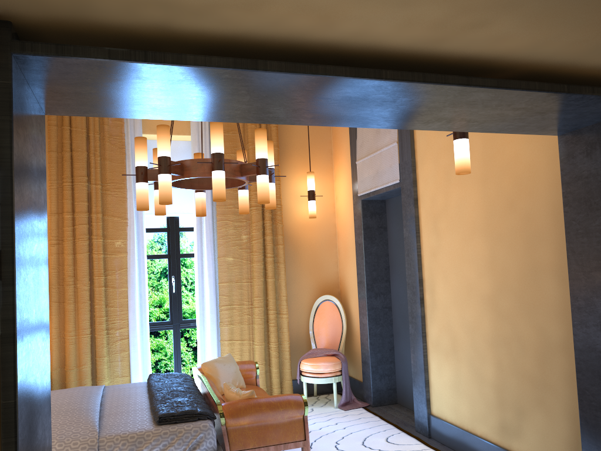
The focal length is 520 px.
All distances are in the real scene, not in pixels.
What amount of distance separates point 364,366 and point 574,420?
275cm

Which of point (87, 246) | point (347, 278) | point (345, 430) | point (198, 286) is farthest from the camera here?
point (347, 278)

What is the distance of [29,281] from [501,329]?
117 inches

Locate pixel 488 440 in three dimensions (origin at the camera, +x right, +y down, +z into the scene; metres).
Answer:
(1.33, 1.44, 3.68)

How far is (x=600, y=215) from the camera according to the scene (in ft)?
8.19

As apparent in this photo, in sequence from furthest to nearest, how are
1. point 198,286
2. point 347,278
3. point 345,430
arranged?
point 347,278 > point 198,286 > point 345,430

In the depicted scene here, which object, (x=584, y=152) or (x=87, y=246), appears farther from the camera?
(x=87, y=246)

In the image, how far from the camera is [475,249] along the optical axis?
3762 mm

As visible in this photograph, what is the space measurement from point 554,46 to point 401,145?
2889mm

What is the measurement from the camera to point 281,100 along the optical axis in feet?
6.33

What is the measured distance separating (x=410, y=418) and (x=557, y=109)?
3546 mm

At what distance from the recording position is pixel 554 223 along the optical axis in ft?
10.0

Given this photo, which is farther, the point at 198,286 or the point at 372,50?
the point at 198,286

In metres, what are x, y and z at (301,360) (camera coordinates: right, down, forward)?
(0.01, 1.33, 5.55)

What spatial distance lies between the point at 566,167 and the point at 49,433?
263cm

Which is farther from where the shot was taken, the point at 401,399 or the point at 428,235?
the point at 401,399

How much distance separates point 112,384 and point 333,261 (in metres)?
2.76

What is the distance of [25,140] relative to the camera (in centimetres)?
158

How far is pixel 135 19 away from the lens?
4.75 feet

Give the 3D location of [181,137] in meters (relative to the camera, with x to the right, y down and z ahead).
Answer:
(-1.34, -1.11, 5.86)

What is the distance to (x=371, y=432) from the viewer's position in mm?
4558

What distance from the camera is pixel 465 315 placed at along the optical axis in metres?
3.90

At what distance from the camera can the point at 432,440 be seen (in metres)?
4.31
